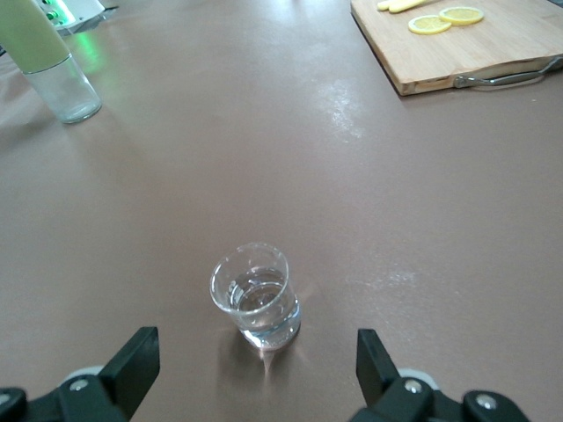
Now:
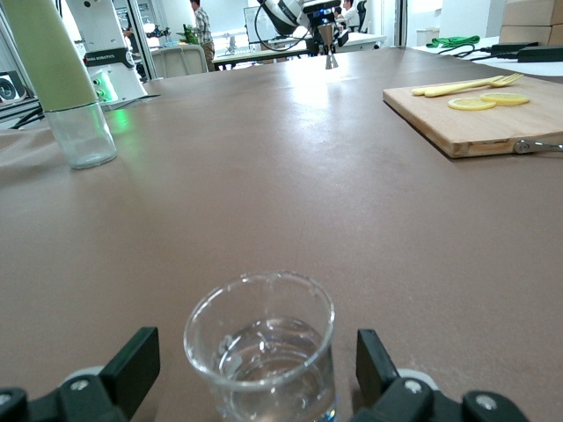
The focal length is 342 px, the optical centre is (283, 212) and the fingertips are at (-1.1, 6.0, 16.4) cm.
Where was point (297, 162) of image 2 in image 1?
[270, 105]
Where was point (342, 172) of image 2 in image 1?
[309, 117]
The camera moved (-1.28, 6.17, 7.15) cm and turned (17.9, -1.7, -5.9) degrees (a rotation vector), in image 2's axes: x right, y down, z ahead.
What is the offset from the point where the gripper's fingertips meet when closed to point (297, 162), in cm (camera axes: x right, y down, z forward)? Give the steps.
In image 1: (270, 105)
Lens distortion: small
Without the rotation = (270, 105) rotated by (-17.9, 1.7, 5.9) degrees = (286, 215)
Shift in y = 215 - 162 = 53 px
Pixels from centre = 215 - 212 = 3 px
Depth = (focal length * move down - pixels from centre * move ahead) / shift = (342 * 6.17 - 3 * 7.15) / 53 = (2110.14 - 21.45) / 53 = 2088.69 / 53 = 39.4 cm
Right of the camera = (x - centre x) * depth / focal length = (297 - 283) * 39.4 / 342 = 1.6 cm
Down from the camera = (y - centre y) * depth / focal length = (162 - 212) * 39.4 / 342 = -5.8 cm
From the fingertips = (right, down, depth) - fingertips = (1.6, -5.8, 39.4) - (-1.1, 6.0, 16.4) = (2.7, -11.8, 23.0) cm
Would closing now pinch that exact spot? no
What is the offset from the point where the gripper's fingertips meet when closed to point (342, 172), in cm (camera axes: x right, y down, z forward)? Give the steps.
In image 1: (309, 117)
Lens distortion: small
Without the rotation = (309, 117) rotated by (-17.9, 1.7, 5.9) degrees = (322, 229)
Shift in y = 229 - 172 = 57 px
Pixels from centre = 229 - 212 = 17 px
Depth = (focal length * move down - pixels from centre * move ahead) / shift = (342 * 6.17 - 17 * 7.15) / 57 = (2110.14 - 121.55) / 57 = 1988.59 / 57 = 34.9 cm
Right of the camera = (x - centre x) * depth / focal length = (342 - 283) * 34.9 / 342 = 6.0 cm
Down from the camera = (y - centre y) * depth / focal length = (172 - 212) * 34.9 / 342 = -4.1 cm
From the fingertips = (right, down, depth) - fingertips = (6.0, -4.1, 34.9) - (-1.1, 6.0, 16.4) = (7.1, -10.1, 18.5) cm
Would closing now pinch that exact spot? no
